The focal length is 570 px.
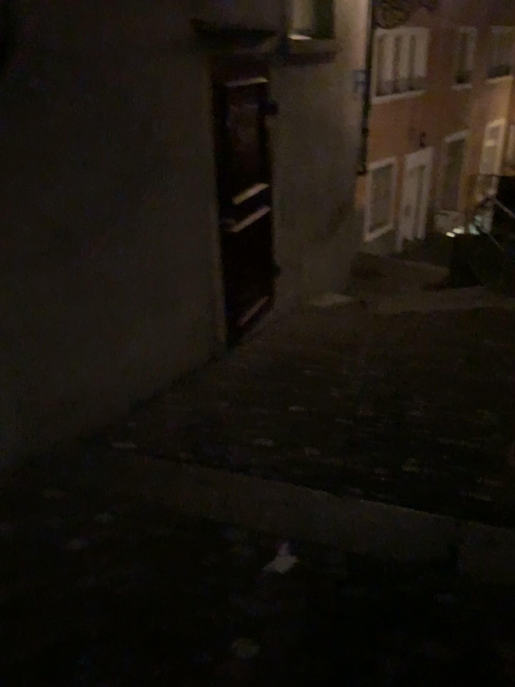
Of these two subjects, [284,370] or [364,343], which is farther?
[364,343]

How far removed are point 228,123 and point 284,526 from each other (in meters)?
2.67

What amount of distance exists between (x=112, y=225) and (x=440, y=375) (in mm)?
2385

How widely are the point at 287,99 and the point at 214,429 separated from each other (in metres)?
2.96

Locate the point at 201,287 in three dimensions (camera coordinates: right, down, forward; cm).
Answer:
(-36, -32, 378)

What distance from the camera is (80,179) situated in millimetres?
2484

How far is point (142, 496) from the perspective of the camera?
224 centimetres

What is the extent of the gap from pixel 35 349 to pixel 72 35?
128cm

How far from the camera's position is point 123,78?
2.67 metres

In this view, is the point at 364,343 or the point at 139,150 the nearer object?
the point at 139,150

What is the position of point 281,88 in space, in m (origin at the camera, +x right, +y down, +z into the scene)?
(0.20, -1.95, 4.52)

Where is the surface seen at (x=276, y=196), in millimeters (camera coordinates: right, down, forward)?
(168, -1181, 4840)

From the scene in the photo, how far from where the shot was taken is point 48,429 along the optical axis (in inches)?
98.3

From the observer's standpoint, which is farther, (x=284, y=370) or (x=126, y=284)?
(x=284, y=370)

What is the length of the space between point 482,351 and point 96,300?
3.00 metres

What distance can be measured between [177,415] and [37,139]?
5.09ft

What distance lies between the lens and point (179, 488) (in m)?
2.30

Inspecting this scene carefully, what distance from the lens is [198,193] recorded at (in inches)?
139

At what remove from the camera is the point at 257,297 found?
4660mm

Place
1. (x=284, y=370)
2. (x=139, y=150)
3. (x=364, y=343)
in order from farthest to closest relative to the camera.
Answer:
(x=364, y=343) > (x=284, y=370) > (x=139, y=150)

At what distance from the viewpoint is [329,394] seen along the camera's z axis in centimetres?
352

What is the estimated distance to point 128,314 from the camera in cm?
300

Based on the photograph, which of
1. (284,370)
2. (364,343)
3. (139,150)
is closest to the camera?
(139,150)
